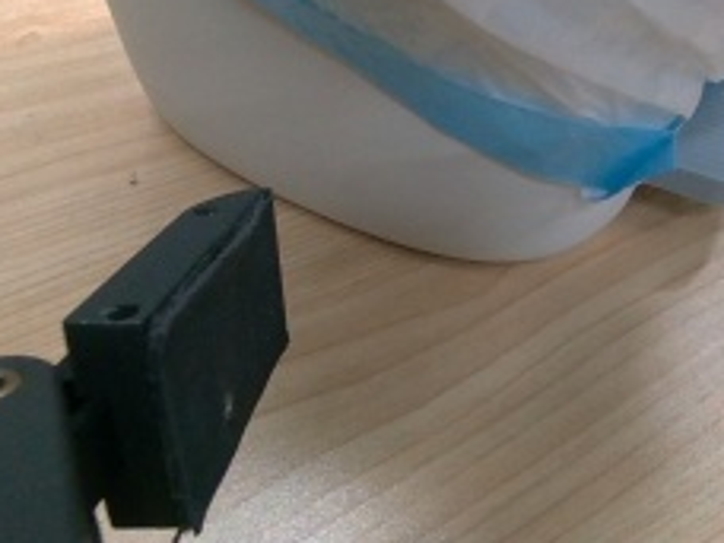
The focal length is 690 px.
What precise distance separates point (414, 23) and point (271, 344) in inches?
2.70

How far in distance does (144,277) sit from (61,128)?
0.605 ft

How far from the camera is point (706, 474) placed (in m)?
0.163

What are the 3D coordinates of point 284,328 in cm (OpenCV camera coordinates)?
(-1.2, 0.9, 11.4)

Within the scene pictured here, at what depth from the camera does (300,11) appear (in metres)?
0.146

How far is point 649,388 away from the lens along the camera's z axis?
0.584ft

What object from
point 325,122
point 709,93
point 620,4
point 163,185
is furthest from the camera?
point 163,185

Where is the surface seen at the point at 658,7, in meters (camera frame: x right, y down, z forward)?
(0.051, -0.046, 0.111)

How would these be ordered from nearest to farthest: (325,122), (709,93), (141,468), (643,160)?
(141,468)
(643,160)
(325,122)
(709,93)

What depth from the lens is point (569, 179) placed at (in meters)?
0.165

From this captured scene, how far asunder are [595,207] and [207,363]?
0.131 m

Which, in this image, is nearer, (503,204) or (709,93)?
(503,204)

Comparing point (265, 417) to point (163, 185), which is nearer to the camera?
point (265, 417)

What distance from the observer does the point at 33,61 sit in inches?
10.56

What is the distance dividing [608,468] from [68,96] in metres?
0.215

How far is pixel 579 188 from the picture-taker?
0.169 meters

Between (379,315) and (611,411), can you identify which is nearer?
(611,411)

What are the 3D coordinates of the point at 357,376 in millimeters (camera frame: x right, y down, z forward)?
(0, 27, 186)

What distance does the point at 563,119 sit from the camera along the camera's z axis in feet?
0.478

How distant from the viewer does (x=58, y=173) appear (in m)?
0.234

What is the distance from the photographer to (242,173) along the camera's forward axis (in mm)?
224

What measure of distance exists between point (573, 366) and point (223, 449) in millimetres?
119

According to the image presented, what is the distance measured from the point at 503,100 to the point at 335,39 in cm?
3.8
